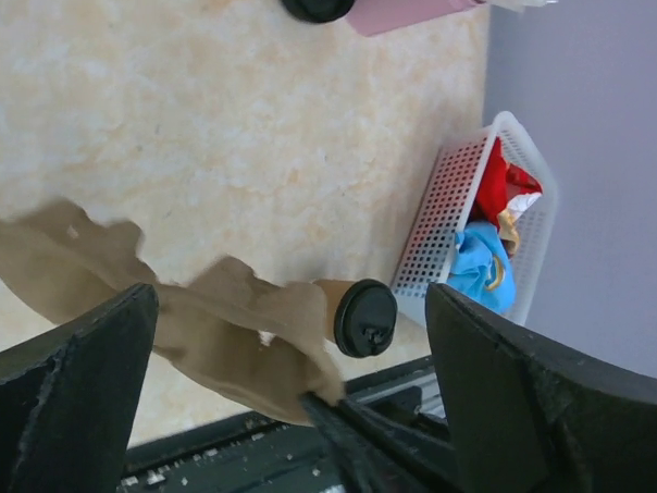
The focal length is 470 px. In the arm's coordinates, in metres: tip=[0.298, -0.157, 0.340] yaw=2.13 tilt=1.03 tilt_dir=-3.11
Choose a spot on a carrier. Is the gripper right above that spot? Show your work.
Carrier: at (234, 319)
Spot straight below the gripper: (133, 261)
Offset right in the picture ≈ 0.016 m
Offset up in the picture ≈ -0.021 m
Picture right, in the arm's axes = (cos(yaw), sin(yaw)) = (cos(2.13), sin(2.13)) = (-0.531, 0.848)
Picture up, in the arm's axes = (-sin(yaw), cos(yaw)) = (-0.848, -0.531)
Move = offset right * picture right + offset up * picture up = 0.016 * (-0.531, 0.848) + (-0.021) * (-0.848, -0.531) = (0.009, 0.025) m
Goal = tip + move = (0.298, -0.157) + (0.009, 0.025) = (0.307, -0.132) m
Distance to move = sqrt(0.009^2 + 0.025^2) = 0.027 m
Lined up (within 0.02 m)? 0.027 >= 0.02, so no
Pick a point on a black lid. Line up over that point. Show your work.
Black lid: at (363, 318)
Spot straight below the gripper: (133, 261)
Offset right in the picture ≈ 0.294 m
Offset up in the picture ≈ -0.087 m
Picture right, in the arm's axes = (cos(yaw), sin(yaw)) = (cos(2.13), sin(2.13)) = (-0.531, 0.848)
Picture up, in the arm's axes = (-sin(yaw), cos(yaw)) = (-0.848, -0.531)
Move = offset right * picture right + offset up * picture up = 0.294 * (-0.531, 0.848) + (-0.087) * (-0.848, -0.531) = (-0.082, 0.296) m
Goal = tip + move = (0.298, -0.157) + (-0.082, 0.296) = (0.216, 0.139) m
Distance to move = sqrt((-0.082)^2 + 0.296^2) = 0.307 m
Already lined up (within 0.02 m)? 0.307 >= 0.02, so no
